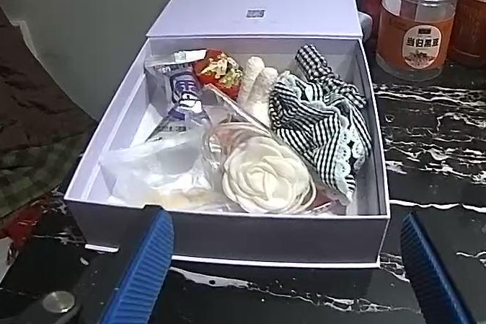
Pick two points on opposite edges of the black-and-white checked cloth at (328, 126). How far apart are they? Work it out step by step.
True size ≈ 9.6 cm
Endpoints: (279, 77), (364, 161)
Size in the image = √((364 − 279)² + (161 − 77)²) = 120 px
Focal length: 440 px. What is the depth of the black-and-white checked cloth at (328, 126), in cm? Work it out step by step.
Distance = focal length × true size ÷ size in the image = 440 × 9.6 ÷ 120 = 35.2 cm
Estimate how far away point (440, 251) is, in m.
0.094
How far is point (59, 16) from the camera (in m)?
0.811
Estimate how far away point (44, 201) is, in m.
0.691
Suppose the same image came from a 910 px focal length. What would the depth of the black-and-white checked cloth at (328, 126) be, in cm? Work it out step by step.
Distance = focal length × true size ÷ size in the image = 910 × 9.6 ÷ 120 = 72.8 cm
